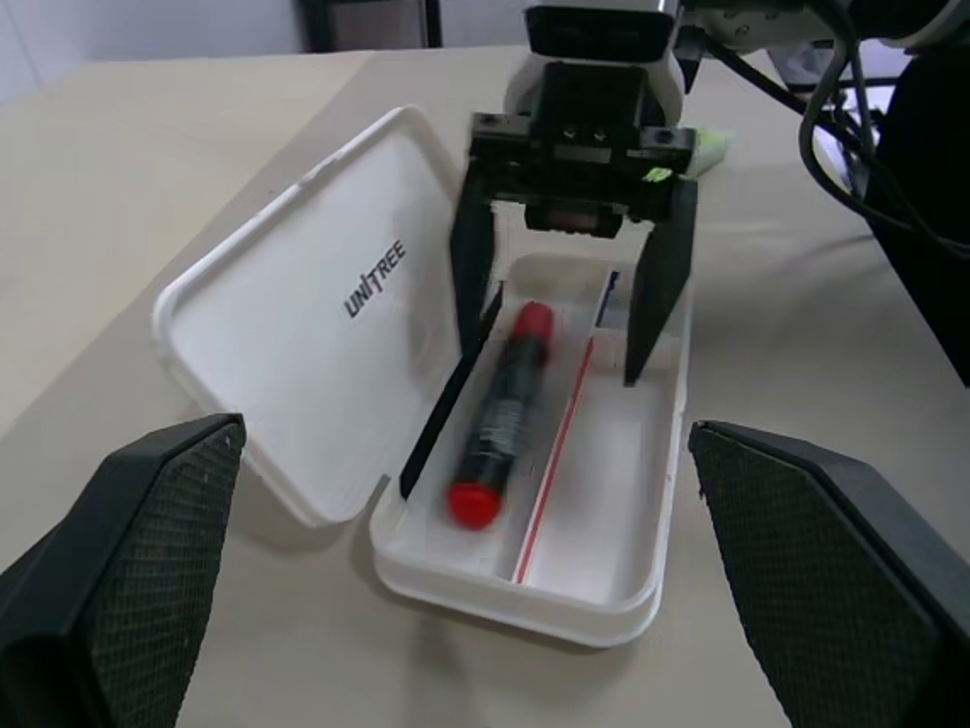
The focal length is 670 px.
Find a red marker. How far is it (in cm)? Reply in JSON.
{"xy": [477, 492], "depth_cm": 22.1}
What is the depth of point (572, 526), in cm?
22.0
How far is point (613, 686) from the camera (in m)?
0.18
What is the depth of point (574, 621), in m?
0.18
